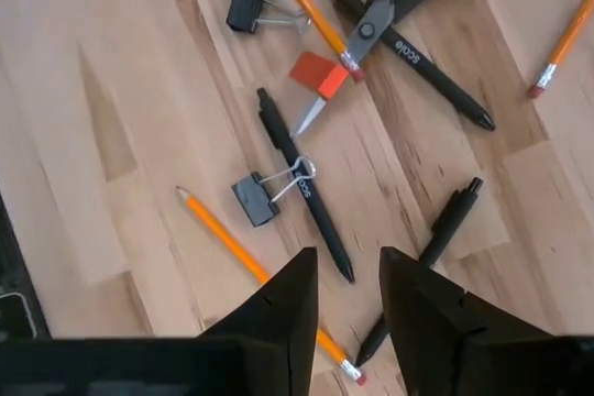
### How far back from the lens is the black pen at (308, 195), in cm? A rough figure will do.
24

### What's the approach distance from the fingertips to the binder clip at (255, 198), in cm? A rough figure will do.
13

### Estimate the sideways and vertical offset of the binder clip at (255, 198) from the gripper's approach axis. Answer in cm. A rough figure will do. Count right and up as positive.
(-5, -3)

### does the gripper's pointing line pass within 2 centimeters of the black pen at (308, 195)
no

